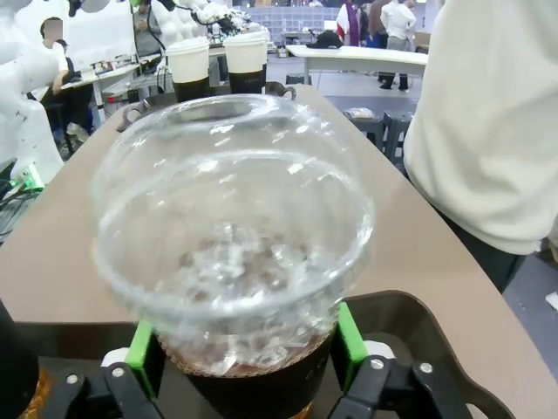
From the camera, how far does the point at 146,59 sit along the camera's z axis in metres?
2.453

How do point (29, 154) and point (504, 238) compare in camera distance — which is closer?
point (504, 238)

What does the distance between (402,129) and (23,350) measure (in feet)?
7.910

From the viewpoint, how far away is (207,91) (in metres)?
0.621

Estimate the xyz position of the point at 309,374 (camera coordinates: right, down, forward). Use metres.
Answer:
(0.011, 0.058, 0.107)

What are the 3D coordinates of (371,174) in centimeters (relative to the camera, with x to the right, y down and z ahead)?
(13.3, -6.2, 44.0)

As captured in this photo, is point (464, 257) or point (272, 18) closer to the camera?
point (464, 257)

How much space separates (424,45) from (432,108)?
5.731 m

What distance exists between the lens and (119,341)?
20.4 cm

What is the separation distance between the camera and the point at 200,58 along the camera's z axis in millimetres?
562

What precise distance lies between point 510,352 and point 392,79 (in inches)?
207.99

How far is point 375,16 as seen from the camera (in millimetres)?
4504

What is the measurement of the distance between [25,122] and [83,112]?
2.385 m

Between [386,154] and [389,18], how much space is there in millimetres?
3099

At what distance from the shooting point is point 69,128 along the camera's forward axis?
254.1 cm

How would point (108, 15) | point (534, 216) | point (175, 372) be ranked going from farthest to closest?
point (108, 15)
point (534, 216)
point (175, 372)

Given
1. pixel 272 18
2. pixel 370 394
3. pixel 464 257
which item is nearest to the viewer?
pixel 370 394

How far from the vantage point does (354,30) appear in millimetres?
5251

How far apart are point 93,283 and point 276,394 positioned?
0.256m

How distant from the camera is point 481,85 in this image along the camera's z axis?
0.325m

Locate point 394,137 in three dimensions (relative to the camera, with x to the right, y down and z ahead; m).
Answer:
(0.862, -0.597, 2.210)

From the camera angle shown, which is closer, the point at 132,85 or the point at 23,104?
the point at 23,104

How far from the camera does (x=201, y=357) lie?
0.289 feet
